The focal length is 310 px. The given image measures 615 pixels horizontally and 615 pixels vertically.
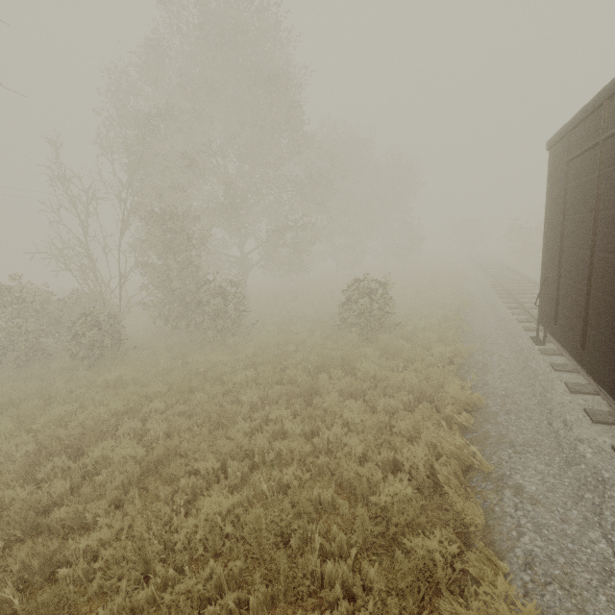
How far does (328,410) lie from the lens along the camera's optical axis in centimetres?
669

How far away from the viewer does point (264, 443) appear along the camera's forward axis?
19.5 ft

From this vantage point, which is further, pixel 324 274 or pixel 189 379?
pixel 324 274

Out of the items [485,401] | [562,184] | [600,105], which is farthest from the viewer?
[485,401]

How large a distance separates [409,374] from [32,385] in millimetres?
10808

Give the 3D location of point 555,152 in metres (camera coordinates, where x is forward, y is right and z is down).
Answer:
(5.70, 4.60, -2.87)

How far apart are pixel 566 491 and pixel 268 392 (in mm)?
5905

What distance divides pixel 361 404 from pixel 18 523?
6.28 metres

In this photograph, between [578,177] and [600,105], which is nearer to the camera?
[600,105]

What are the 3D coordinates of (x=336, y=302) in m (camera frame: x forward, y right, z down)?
(17.53, 1.67, -0.30)

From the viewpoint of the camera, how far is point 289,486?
513cm

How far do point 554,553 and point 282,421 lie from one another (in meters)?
4.95

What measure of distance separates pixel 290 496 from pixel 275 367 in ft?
16.3

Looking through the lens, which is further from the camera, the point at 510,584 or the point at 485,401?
the point at 485,401

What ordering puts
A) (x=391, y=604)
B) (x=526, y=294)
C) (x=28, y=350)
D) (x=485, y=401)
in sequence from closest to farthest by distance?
(x=391, y=604) < (x=485, y=401) < (x=28, y=350) < (x=526, y=294)

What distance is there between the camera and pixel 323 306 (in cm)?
1712

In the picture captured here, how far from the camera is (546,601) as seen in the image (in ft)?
9.27

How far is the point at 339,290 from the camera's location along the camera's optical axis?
2223cm

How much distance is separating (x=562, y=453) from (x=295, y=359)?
693 centimetres

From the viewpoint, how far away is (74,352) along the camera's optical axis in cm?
1138

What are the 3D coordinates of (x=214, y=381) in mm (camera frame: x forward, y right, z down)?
(8836, -2665, 2140)

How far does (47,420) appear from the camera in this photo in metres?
6.94
